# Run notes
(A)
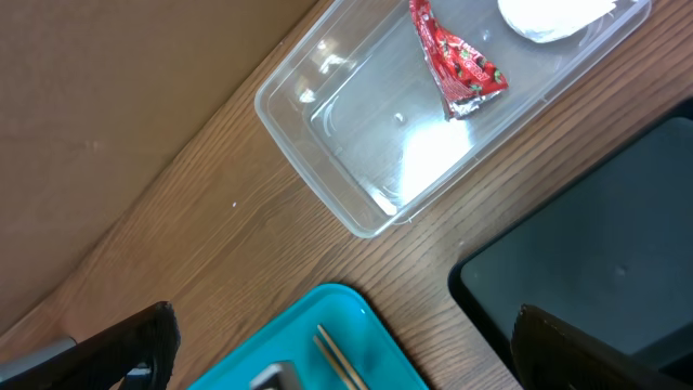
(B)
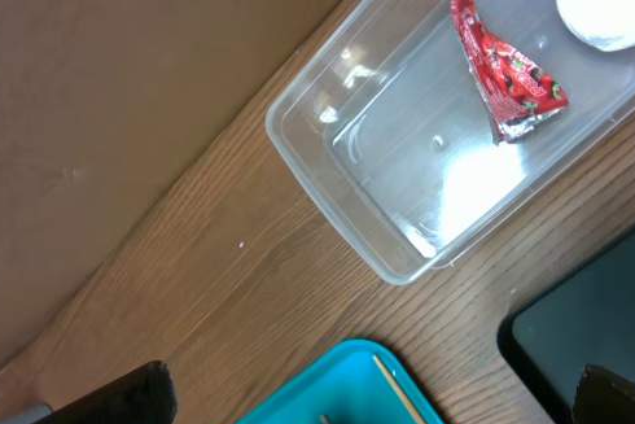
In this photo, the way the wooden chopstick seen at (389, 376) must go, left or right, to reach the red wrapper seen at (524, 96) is right.
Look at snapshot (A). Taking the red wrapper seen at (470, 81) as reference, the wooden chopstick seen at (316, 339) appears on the left side in the photo.
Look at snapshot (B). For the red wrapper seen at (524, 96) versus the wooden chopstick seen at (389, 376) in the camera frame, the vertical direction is up.
